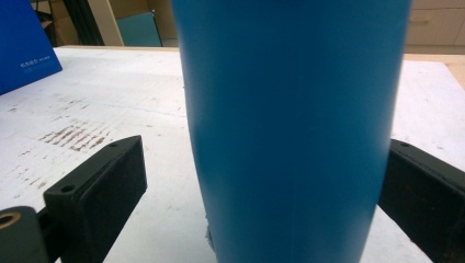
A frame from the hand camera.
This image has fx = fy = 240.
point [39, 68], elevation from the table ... 2 cm
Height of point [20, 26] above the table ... 8 cm
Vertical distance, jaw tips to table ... 5 cm
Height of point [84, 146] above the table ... 0 cm
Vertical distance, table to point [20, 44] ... 6 cm
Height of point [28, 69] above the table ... 2 cm
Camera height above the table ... 12 cm
